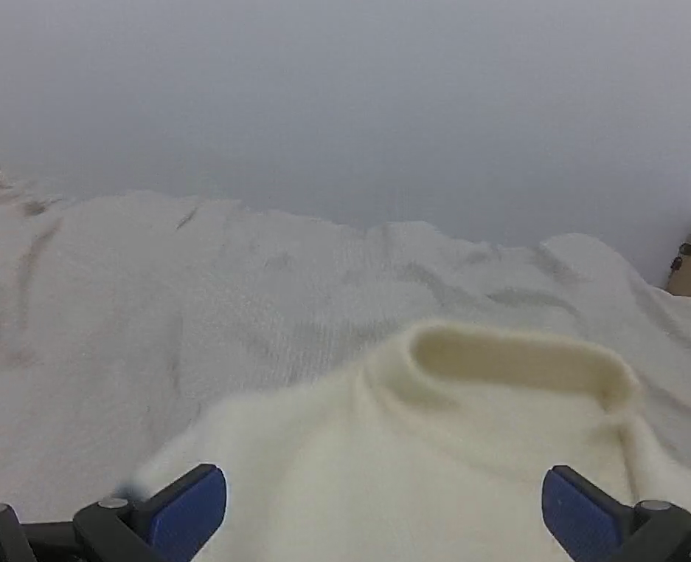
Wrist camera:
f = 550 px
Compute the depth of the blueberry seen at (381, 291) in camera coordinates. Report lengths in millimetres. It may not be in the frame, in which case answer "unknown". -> unknown
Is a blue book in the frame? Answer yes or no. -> No.
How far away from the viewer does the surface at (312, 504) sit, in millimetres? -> Around 261 mm.
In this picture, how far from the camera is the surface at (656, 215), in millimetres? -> Around 971 mm.
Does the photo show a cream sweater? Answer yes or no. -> Yes.
